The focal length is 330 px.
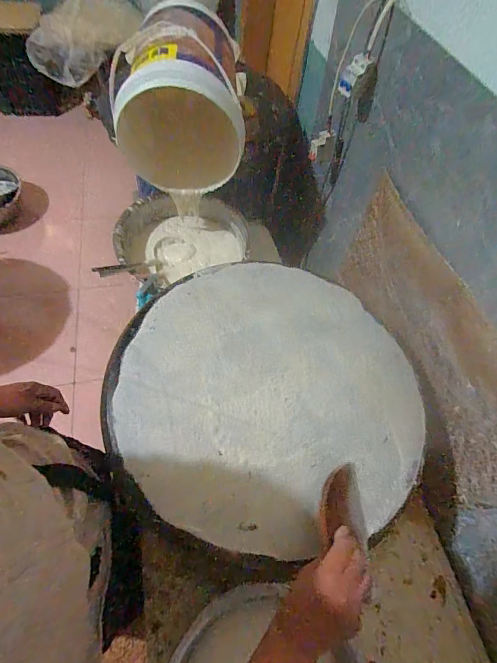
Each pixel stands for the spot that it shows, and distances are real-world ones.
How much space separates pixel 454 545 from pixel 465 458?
0.224 metres

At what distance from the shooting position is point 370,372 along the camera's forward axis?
61.7 centimetres

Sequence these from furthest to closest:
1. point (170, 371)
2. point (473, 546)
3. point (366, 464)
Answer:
point (473, 546) → point (170, 371) → point (366, 464)

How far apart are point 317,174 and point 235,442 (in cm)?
83.9

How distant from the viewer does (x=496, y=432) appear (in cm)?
56.2

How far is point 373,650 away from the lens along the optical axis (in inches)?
26.01

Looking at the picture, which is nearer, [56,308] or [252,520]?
[252,520]

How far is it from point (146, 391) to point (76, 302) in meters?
1.402

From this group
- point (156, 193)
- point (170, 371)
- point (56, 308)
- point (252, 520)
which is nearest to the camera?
point (252, 520)

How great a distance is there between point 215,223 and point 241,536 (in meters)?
0.925

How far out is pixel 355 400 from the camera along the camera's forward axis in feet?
1.909

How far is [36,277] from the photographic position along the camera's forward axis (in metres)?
1.783

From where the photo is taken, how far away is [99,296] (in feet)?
5.812

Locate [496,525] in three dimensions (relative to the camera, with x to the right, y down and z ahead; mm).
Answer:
(460, 360, 619)

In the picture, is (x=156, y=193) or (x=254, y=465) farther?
(x=156, y=193)

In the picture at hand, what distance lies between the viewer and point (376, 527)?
0.490m

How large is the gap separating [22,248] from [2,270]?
15.1cm

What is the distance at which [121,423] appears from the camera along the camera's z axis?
530 mm

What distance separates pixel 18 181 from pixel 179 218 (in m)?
1.294

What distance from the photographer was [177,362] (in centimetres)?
59.5

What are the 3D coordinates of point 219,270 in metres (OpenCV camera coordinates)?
(-0.060, -0.128, 0.700)

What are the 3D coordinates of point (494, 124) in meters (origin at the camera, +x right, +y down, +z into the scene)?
(0.428, -0.361, 0.581)

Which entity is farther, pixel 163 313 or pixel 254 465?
pixel 163 313
